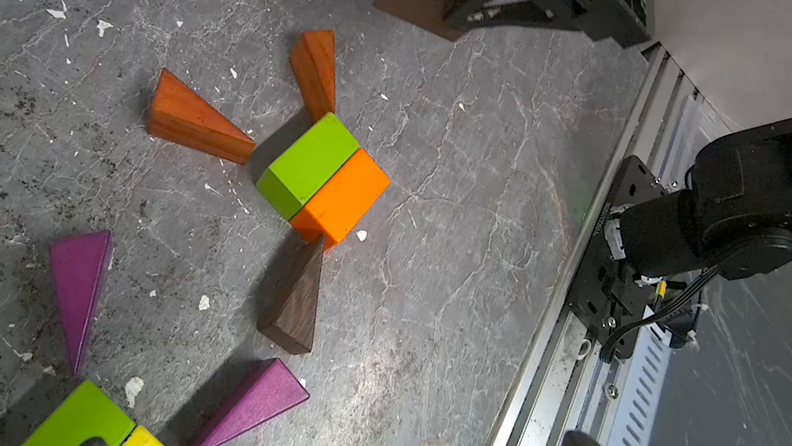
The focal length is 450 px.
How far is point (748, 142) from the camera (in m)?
0.311
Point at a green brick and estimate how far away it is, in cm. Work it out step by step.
Position in the image: (302, 170)
Endpoints: (270, 202), (344, 128)
Span in the image = √((344 - 270)² + (202 - 128)²) = 105 px
True span ≈ 6.5 cm
Depth = focal length × true span / span in the image = 450 × 6.5 / 105 = 27.9 cm
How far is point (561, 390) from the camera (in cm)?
33.9
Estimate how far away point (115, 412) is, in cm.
19.1
